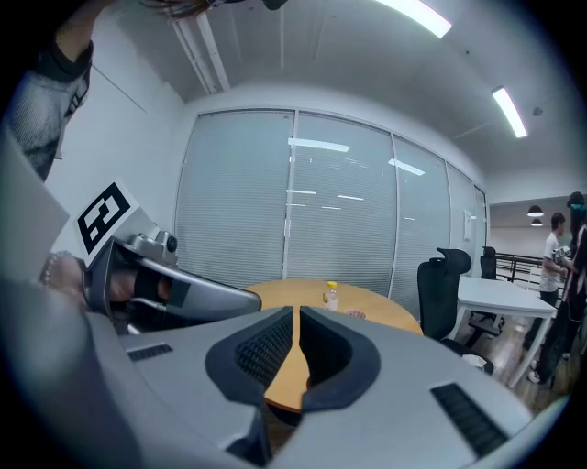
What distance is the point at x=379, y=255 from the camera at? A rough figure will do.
124 cm
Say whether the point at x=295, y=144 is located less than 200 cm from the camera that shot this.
yes
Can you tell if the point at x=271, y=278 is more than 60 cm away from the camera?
yes
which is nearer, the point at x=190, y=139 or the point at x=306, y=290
the point at x=306, y=290
